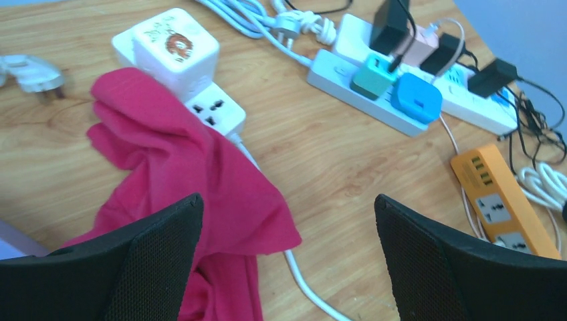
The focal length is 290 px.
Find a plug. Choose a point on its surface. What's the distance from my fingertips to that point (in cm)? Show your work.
Where the fingertips would meet: at (287, 199), depth ≈ 14.9 cm
Plug: at (374, 78), depth ≈ 33.9 cm
Forward = object depth − fingertip depth = 33.9 − 14.9 = 19.0 cm
Right of the fingertips ≈ 10.2 cm
Down from the fingertips ≈ -11.8 cm
Straight-line distance = √(forward² + right² + down²) = √(19.0² + 10.2² + (-11.8)²) = 24.6 cm
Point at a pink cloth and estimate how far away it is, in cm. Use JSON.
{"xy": [150, 137], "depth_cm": 23.4}
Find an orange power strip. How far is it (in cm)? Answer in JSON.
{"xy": [513, 225], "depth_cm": 33.9}
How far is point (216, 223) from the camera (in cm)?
22.0
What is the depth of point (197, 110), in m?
0.304
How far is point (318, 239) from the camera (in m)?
0.315
